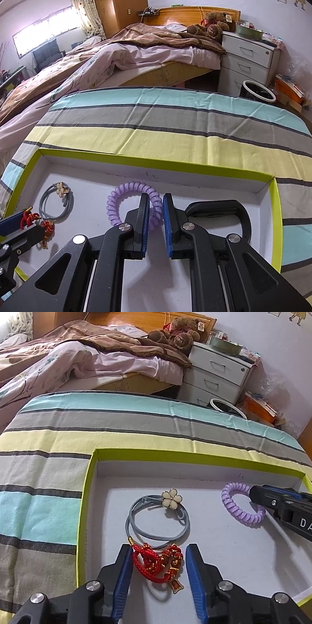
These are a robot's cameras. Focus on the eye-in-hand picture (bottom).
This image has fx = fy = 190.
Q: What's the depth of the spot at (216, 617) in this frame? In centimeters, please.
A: 5.4 centimeters
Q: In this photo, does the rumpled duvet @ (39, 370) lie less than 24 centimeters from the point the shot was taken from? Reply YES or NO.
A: NO
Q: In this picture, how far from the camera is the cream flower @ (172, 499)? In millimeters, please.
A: 154 millimeters
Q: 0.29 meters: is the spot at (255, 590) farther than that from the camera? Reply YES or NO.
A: NO
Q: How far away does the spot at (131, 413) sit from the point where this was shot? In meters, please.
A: 0.270 meters
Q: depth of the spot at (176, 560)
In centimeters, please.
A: 12.2 centimeters
